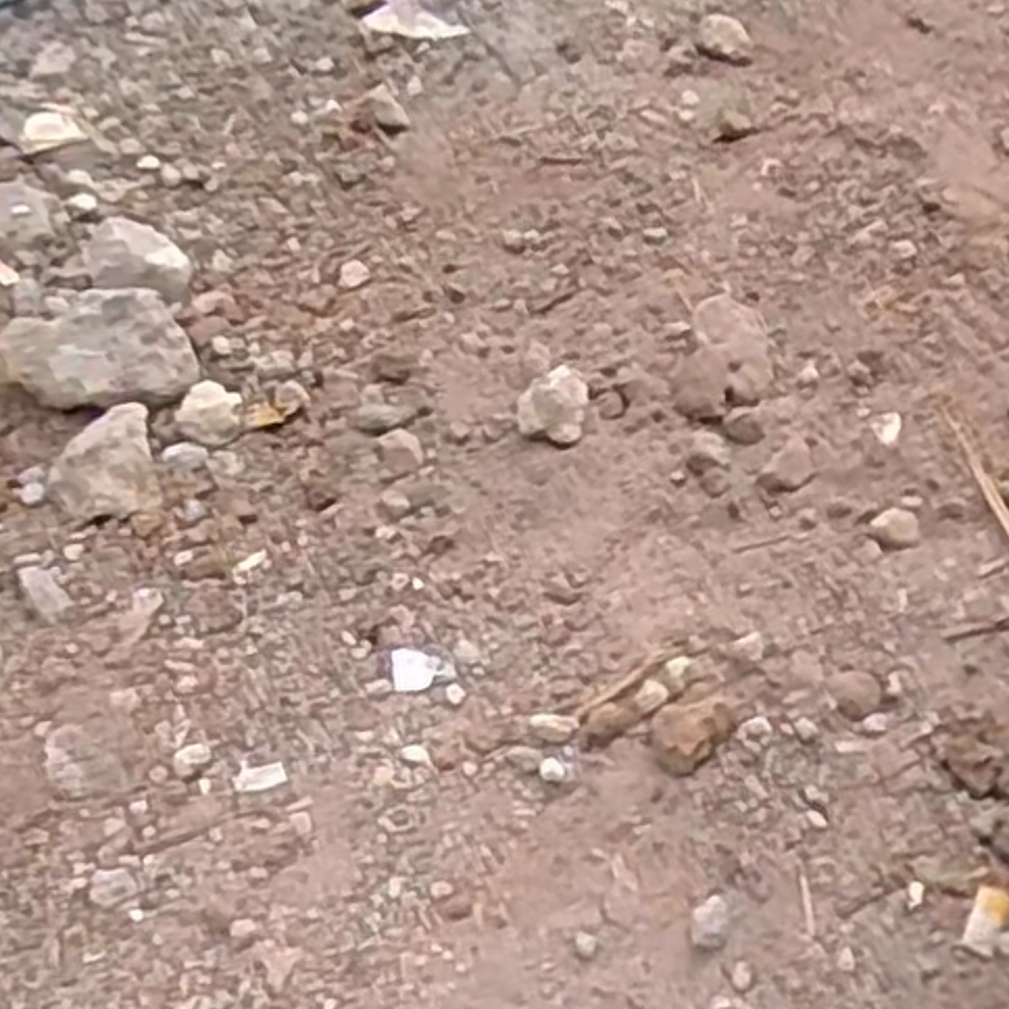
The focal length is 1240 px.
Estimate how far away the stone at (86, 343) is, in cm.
54.6
